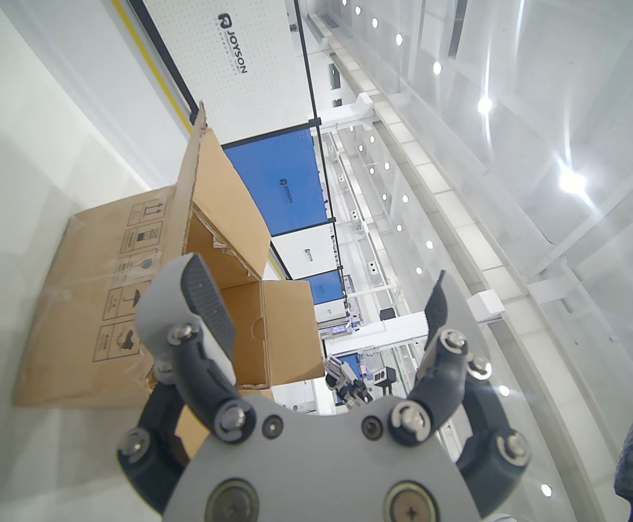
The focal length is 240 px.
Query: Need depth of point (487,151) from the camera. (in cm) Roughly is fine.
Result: About 460 centimetres.
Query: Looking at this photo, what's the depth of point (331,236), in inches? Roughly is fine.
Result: Somewhere near 142 inches.
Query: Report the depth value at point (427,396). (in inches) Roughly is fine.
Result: Somewhere near 3 inches.
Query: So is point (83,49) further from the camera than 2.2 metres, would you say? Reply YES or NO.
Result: NO
